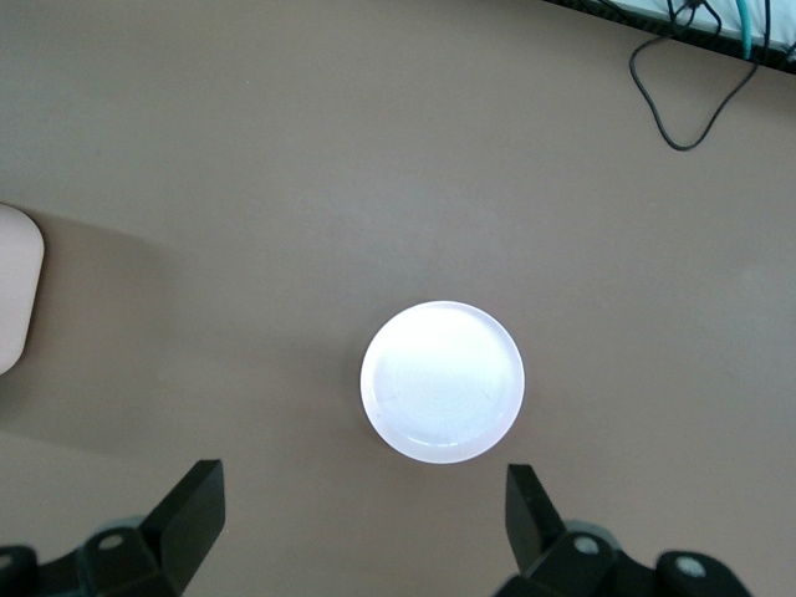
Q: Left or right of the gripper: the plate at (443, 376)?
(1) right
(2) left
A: 1
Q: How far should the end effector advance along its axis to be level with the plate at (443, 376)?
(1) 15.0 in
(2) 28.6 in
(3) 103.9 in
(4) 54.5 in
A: 1
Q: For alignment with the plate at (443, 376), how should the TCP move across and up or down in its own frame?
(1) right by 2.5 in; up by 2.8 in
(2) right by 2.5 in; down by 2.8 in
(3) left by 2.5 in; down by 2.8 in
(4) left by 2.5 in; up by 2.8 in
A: 2
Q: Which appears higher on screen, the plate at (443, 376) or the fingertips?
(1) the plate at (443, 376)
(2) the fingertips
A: 1
